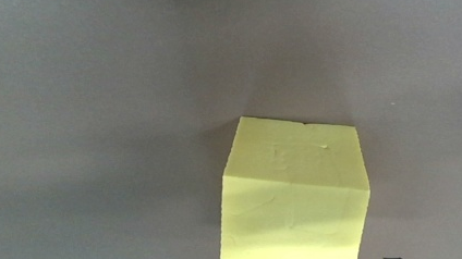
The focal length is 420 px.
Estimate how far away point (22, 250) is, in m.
0.27
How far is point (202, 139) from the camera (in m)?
0.23
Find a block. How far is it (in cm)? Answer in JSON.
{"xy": [296, 190], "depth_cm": 17.7}
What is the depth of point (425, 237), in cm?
25.6
